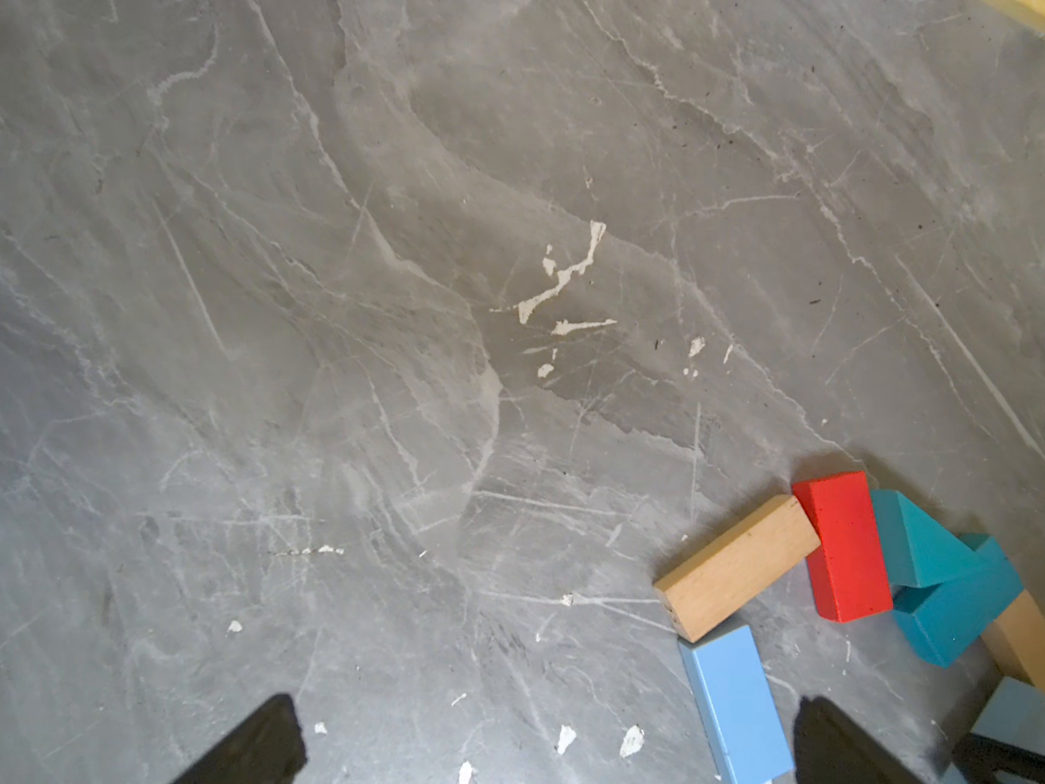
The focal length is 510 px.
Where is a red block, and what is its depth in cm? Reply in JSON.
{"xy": [846, 570], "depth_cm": 22.9}
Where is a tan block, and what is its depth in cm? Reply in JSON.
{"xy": [760, 548], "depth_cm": 22.3}
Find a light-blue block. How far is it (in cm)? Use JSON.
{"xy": [745, 737], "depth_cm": 21.3}
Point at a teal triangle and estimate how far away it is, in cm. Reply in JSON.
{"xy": [926, 558], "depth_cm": 22.0}
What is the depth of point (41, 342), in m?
0.191
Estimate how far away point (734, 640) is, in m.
0.216
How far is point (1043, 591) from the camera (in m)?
0.265
